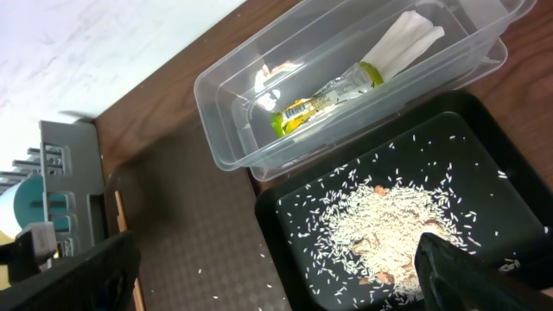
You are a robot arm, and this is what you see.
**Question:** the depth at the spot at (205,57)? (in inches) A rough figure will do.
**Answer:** 19 inches

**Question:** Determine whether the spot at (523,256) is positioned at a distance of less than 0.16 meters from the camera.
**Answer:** No

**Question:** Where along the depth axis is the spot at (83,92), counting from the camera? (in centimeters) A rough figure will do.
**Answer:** 52 centimeters

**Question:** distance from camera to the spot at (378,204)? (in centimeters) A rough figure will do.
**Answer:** 32 centimeters

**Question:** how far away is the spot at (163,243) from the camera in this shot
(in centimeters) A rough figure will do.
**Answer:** 46 centimeters

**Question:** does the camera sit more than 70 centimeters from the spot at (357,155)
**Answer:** No

